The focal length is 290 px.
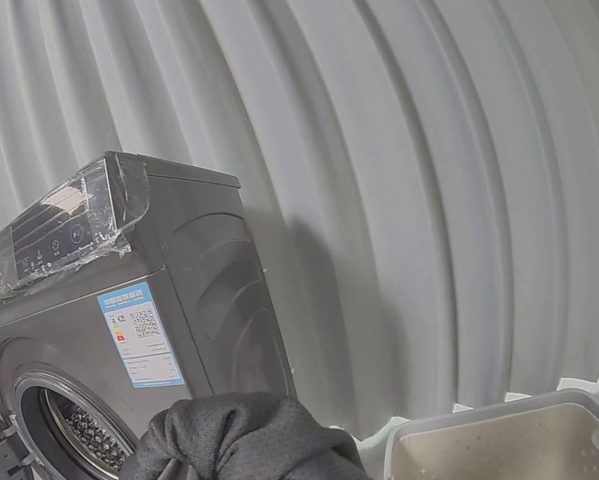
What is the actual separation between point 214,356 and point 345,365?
60.0 cm

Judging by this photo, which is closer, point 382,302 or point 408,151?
point 408,151

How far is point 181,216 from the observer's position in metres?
0.329

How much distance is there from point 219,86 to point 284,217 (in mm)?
408

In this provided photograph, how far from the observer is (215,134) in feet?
2.451

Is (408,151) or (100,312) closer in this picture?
(100,312)

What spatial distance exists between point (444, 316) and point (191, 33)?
103.8cm

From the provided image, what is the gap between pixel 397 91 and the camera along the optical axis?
2.354 feet

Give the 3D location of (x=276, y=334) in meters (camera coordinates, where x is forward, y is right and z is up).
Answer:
(0.604, -0.044, -0.198)

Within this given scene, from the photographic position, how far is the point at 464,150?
0.744 metres

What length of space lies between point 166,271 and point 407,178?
661mm

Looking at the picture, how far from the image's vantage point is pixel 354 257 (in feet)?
2.628

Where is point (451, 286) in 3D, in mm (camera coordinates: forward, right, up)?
(796, 421, -111)

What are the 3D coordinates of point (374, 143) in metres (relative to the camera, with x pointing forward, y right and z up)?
(0.781, 0.198, 0.249)

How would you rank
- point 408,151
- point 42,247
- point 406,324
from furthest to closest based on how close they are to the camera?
point 406,324 > point 408,151 > point 42,247

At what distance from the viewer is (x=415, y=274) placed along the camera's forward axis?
79.8 cm

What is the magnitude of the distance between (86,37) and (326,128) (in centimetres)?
90.9

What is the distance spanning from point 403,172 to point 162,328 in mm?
690

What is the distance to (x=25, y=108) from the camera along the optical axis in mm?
773

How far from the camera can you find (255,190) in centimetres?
80.3

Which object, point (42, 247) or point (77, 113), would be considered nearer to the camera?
point (42, 247)

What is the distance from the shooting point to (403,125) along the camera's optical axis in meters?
0.727

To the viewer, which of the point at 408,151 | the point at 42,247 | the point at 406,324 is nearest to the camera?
the point at 42,247
